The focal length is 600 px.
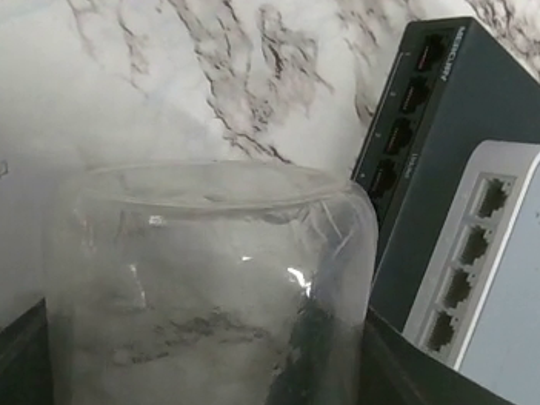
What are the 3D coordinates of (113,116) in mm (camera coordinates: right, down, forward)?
(-40, -22, 154)

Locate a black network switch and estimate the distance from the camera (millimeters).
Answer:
[460,151], 200 millimeters

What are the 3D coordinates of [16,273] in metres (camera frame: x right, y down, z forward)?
(-0.063, 0.017, 0.144)

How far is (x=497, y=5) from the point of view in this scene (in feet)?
0.79

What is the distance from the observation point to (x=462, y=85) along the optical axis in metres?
0.20

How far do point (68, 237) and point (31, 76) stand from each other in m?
0.04

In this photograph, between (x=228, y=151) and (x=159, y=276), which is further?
(x=228, y=151)

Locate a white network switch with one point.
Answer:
[513, 274]

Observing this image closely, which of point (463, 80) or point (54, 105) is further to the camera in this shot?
point (463, 80)

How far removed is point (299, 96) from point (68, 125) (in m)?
0.07

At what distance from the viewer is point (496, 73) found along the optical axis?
204mm

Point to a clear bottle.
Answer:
(206, 367)

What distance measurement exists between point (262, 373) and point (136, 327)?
29mm

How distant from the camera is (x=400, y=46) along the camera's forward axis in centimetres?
21.1

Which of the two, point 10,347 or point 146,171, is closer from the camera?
point 10,347

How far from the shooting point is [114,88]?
15.3cm

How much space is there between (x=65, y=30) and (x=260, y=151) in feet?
0.22

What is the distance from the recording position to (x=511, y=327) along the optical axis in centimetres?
19.7

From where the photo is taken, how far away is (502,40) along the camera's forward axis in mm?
247

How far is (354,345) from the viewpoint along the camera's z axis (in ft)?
0.40
